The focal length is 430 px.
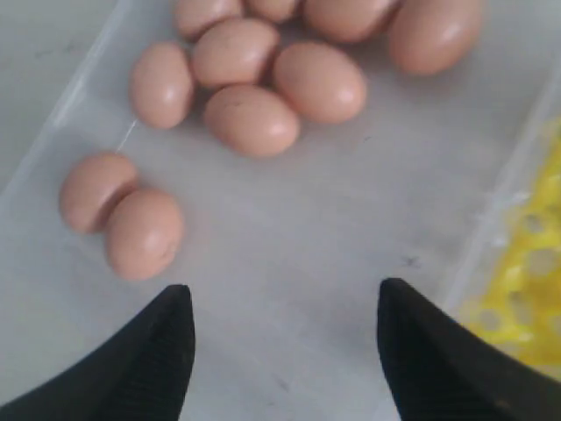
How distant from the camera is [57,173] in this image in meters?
0.323

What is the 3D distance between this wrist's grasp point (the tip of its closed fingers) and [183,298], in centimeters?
2.9

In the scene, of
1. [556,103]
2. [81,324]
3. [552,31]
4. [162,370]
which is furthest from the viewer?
[81,324]

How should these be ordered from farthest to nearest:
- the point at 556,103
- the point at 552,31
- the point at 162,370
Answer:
the point at 552,31
the point at 556,103
the point at 162,370

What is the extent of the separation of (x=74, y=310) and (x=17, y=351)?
0.169 ft

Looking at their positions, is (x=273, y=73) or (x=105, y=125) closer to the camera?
(x=273, y=73)

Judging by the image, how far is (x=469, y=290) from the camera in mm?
231

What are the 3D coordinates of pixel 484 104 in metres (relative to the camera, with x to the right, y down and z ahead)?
(0.122, -0.053, 0.259)

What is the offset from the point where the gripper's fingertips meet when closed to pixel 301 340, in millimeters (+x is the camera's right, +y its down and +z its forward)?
(12, 53, 135)

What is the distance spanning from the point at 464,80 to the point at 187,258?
20.7 cm

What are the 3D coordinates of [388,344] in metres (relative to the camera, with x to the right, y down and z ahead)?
(0.028, 0.038, 0.111)

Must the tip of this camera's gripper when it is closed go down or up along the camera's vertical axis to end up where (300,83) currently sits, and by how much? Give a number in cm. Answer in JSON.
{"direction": "up", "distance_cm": 9.6}

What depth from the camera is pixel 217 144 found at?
29.5 cm

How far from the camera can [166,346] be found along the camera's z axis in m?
0.096

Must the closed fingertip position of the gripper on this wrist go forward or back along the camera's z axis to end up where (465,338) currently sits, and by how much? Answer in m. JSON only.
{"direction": "back", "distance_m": 0.035}

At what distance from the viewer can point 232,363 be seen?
26.3cm

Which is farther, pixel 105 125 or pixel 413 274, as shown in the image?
pixel 105 125

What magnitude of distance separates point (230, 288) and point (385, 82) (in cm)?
16.3

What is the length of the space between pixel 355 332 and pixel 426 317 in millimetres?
165

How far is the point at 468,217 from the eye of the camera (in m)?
0.246

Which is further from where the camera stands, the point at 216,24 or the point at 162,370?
the point at 216,24

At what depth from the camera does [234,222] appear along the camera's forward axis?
0.920ft

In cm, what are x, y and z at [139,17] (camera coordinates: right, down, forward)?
(-10.8, -13.6, 33.7)

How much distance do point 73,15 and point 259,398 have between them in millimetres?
323

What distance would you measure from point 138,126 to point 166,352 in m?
0.246

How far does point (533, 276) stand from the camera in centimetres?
20.6

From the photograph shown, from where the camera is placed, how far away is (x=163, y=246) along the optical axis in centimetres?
25.0
